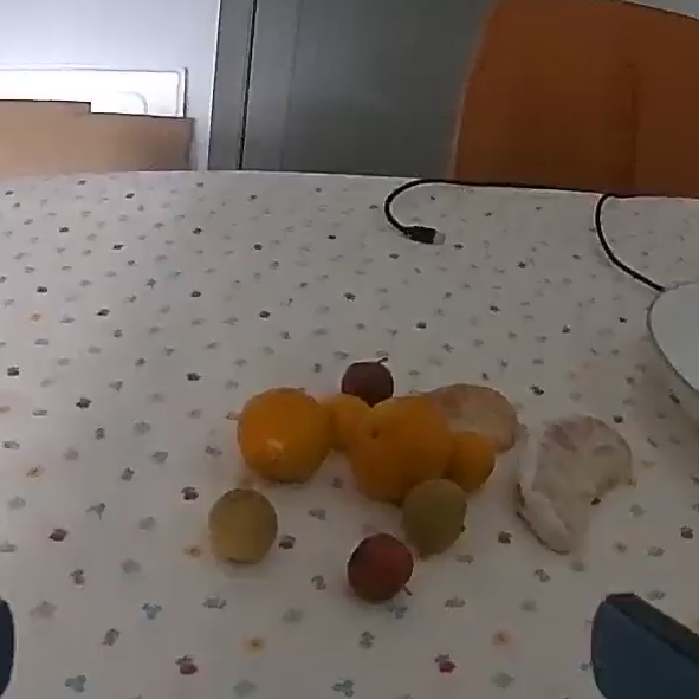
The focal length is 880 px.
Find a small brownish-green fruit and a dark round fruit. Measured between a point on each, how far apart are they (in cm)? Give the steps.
Small brownish-green fruit: at (241, 522), depth ≈ 32.5 cm
Dark round fruit: at (360, 373), depth ≈ 42.2 cm
Gap across the image ≈ 7.6 cm
Depth gap = 42.2 - 32.5 = 9.7 cm
Total distance = sqrt(gap across the image^2 + depth gap^2) = sqrt(7.6^2 + 9.7^2) = 12.3 cm
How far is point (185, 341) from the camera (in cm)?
46.1
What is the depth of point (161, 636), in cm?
29.7
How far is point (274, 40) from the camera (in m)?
1.75
